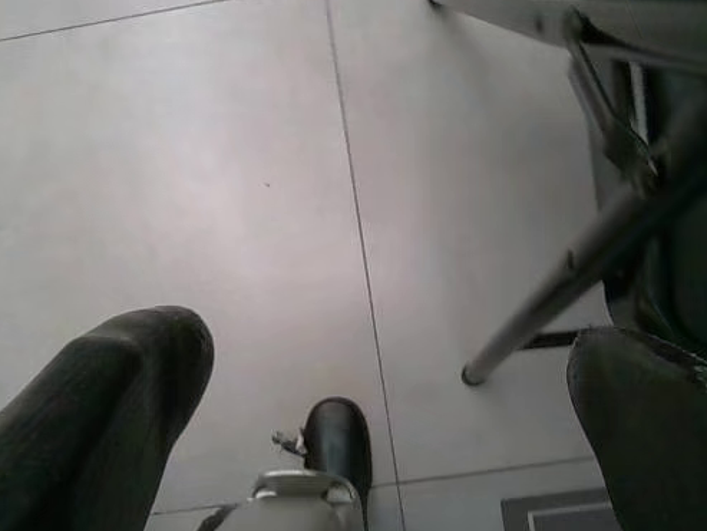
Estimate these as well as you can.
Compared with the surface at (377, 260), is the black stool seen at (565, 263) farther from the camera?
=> no
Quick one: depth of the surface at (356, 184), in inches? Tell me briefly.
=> The estimated depth of the surface at (356, 184) from the camera is 25.6 inches.
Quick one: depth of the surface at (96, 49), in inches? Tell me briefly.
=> From where the picture was taken, the surface at (96, 49) is about 26.2 inches away.
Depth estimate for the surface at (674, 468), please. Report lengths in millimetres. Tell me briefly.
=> The distance from the camera to the surface at (674, 468) is 74 millimetres.
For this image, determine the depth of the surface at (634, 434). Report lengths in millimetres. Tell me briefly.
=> From the lens, the surface at (634, 434) is about 84 millimetres away.
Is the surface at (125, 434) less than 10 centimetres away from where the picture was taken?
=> yes
